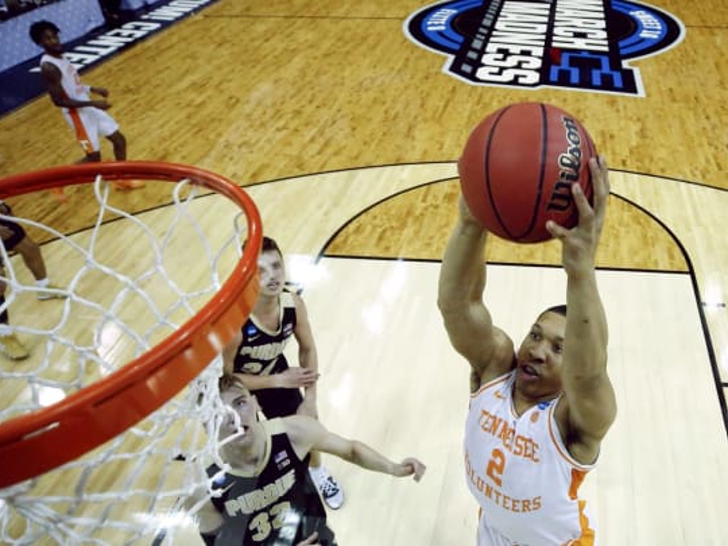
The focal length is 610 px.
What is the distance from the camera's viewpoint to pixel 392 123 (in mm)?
6743

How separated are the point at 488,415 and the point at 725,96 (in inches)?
277

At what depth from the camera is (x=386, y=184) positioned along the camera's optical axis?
5658 millimetres

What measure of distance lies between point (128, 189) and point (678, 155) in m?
5.31

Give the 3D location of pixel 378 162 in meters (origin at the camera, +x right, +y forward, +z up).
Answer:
(0.14, 6.00, 1.09)

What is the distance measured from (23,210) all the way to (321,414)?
3805 millimetres

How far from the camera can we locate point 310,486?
2270 mm

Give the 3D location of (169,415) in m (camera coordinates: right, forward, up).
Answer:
(-0.55, 1.70, -0.40)

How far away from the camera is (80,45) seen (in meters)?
9.51

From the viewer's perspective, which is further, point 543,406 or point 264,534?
point 264,534

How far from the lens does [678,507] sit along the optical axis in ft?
9.56

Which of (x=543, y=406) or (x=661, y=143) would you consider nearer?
(x=543, y=406)

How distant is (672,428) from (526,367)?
201cm

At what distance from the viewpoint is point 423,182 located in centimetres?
565

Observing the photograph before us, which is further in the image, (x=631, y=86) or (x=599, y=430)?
(x=631, y=86)

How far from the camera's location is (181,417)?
174 centimetres

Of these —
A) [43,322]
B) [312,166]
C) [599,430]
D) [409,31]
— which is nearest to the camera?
[599,430]

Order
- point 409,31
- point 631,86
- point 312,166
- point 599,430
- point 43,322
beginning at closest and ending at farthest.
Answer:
point 599,430, point 43,322, point 312,166, point 631,86, point 409,31

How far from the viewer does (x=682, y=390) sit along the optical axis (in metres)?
3.49

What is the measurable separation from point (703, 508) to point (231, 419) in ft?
7.62

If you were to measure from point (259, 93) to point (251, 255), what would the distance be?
6.62 metres

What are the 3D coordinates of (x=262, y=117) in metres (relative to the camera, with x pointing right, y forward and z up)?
(-1.19, 7.05, 1.81)

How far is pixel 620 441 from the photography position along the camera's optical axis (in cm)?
321
